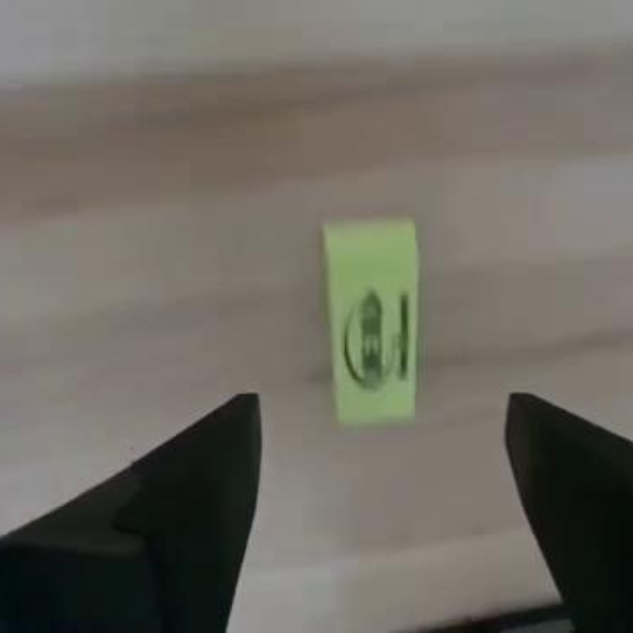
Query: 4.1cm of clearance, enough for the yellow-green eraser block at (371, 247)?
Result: Yep
